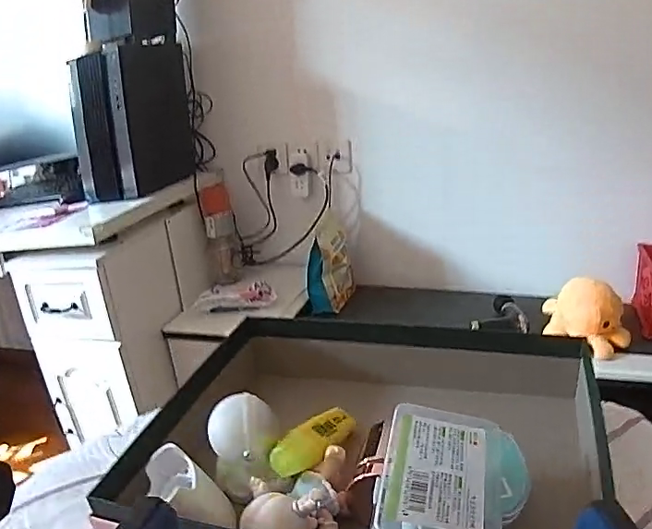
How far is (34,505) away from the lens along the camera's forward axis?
1.128 feet

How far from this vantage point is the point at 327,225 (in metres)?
1.44

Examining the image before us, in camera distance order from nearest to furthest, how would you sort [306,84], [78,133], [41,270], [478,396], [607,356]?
[478,396] → [607,356] → [41,270] → [78,133] → [306,84]

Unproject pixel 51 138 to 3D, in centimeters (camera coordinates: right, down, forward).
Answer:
(-81.4, -39.6, 153.0)

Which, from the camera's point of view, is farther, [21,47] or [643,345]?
[21,47]

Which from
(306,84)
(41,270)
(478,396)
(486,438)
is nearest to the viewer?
(486,438)

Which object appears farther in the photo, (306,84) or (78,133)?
(306,84)

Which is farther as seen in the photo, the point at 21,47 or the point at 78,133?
the point at 21,47

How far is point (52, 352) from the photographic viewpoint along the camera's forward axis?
1.24m

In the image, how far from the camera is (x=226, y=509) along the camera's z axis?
298mm

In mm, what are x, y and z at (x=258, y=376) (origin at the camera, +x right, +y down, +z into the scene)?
(-59, 95, 481)

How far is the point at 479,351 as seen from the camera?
0.43 metres

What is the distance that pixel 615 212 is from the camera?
1.26m

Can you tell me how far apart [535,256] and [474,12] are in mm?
626

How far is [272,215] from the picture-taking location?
5.040 ft

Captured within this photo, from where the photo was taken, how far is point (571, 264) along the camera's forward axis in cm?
134.0

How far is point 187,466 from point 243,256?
4.217 feet

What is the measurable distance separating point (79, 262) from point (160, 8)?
0.68 meters

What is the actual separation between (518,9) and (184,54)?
2.867 feet

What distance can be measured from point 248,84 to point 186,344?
697 mm

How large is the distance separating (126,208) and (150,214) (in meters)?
0.10

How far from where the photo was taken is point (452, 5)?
124.5cm

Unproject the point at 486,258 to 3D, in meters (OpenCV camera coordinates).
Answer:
(0.404, -0.022, 1.407)
